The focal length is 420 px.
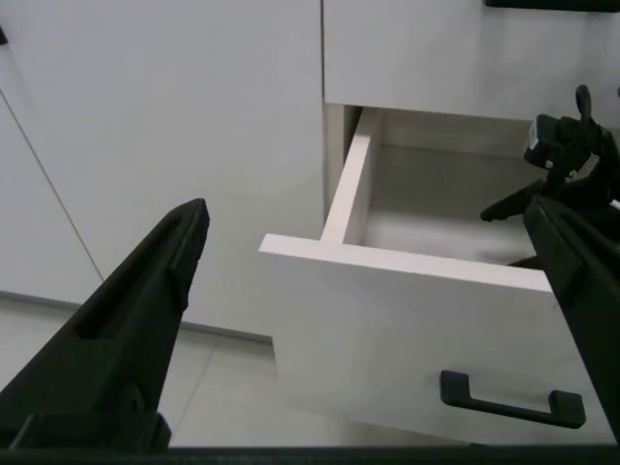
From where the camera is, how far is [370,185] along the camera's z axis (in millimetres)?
504

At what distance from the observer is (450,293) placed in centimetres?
25.8

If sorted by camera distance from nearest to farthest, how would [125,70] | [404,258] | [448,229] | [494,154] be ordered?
[404,258] < [125,70] < [448,229] < [494,154]

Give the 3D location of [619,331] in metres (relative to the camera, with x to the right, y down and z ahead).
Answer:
(0.065, 0.021, 0.084)

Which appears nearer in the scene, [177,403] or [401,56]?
[401,56]

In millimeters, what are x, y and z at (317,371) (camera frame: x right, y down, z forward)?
(6, 115, 348)

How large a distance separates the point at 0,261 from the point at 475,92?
2.550ft

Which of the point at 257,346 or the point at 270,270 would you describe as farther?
the point at 257,346

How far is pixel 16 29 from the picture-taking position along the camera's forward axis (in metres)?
0.458

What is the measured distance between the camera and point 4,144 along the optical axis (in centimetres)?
56.5

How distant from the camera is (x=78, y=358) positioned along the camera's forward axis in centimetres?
7.7

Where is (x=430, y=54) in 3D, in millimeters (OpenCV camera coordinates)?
(109, -161, 377)

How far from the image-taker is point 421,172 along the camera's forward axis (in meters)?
0.616

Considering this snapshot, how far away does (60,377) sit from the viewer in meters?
0.074

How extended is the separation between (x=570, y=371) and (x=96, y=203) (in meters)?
0.582

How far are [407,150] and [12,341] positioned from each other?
32.25 inches

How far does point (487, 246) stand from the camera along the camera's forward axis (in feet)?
1.681

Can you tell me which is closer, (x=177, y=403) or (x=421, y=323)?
(x=421, y=323)

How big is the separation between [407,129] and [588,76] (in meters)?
0.297

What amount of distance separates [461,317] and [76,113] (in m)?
0.478

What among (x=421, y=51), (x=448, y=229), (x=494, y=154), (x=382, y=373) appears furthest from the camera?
(x=494, y=154)

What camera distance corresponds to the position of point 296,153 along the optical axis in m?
0.471

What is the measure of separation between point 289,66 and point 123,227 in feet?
1.146
